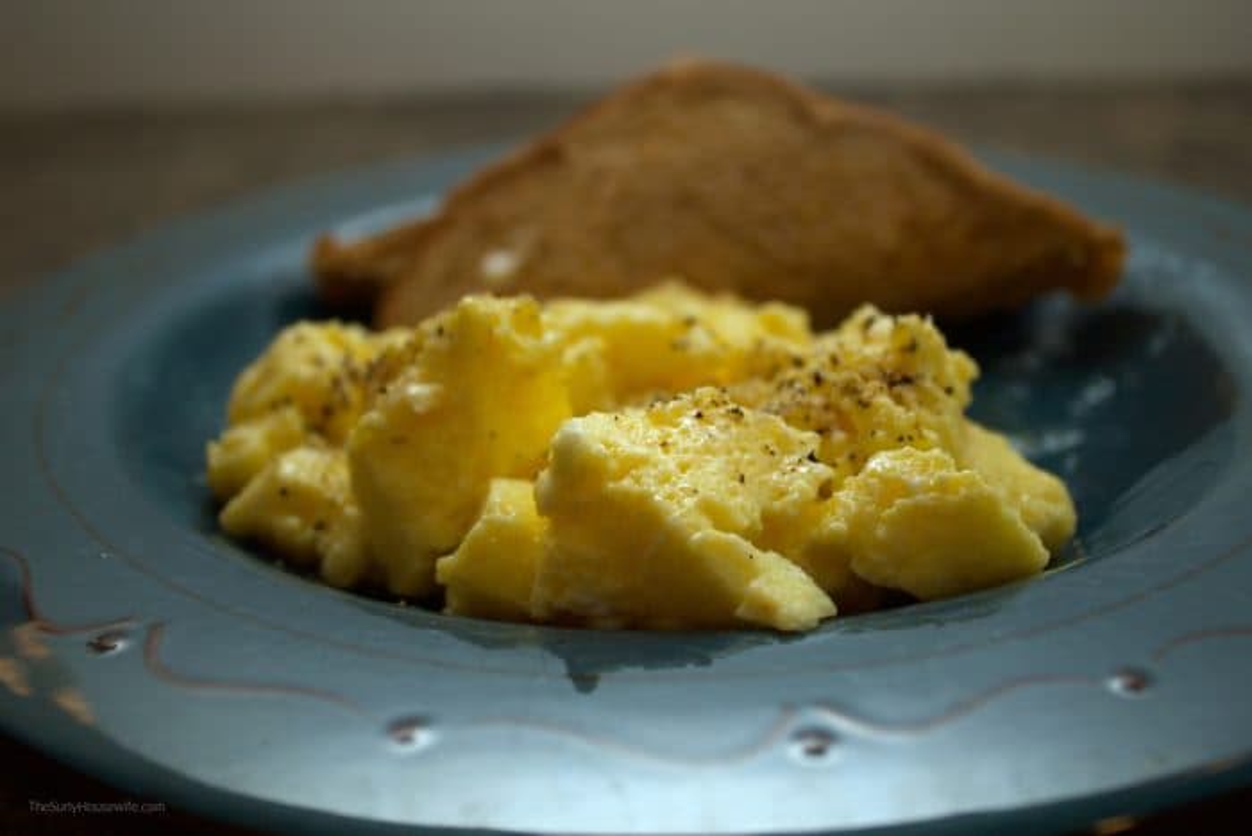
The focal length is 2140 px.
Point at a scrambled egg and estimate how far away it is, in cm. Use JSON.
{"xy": [630, 464], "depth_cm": 28.0}
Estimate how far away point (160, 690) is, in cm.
26.6
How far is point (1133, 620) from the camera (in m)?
0.267
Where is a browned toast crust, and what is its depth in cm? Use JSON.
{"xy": [735, 213], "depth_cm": 38.7}
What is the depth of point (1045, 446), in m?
0.351
